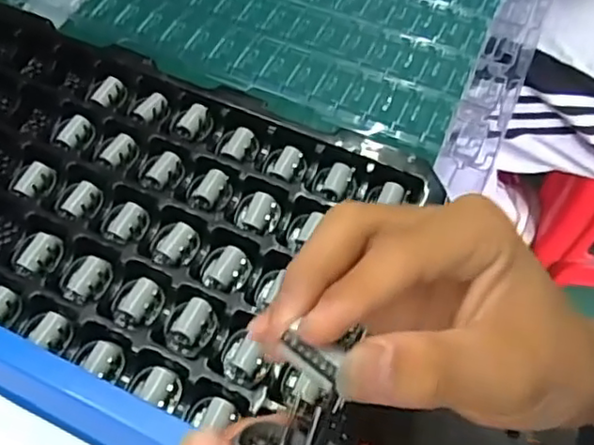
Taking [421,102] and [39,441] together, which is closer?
[39,441]

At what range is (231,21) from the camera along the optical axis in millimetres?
450

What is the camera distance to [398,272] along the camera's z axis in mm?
195

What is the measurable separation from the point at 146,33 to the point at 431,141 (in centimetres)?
21.8

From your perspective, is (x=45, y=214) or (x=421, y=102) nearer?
(x=45, y=214)

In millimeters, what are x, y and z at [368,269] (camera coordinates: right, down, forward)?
(22, 14, 193)

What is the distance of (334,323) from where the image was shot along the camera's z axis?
0.18 metres

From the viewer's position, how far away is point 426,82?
42.3 cm

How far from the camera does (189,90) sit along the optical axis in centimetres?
39.5

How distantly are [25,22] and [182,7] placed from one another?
0.11 m

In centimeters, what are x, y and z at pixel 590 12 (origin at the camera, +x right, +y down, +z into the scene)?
(27.9, -20.0, 58.6)

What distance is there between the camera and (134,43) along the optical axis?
422 mm

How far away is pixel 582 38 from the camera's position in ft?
1.92

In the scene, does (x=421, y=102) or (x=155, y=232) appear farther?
(x=421, y=102)

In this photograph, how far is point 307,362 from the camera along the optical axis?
19.1cm

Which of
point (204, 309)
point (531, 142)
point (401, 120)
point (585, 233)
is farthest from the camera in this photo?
point (585, 233)

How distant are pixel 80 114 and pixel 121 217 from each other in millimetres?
79

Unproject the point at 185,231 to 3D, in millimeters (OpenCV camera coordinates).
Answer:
(-63, 4, 356)

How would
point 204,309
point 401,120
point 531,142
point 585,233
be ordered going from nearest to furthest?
point 204,309
point 401,120
point 531,142
point 585,233

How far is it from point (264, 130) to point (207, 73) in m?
0.07

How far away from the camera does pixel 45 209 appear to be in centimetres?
35.5

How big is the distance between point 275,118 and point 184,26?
0.393 ft

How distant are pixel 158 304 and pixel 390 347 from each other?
0.604 ft
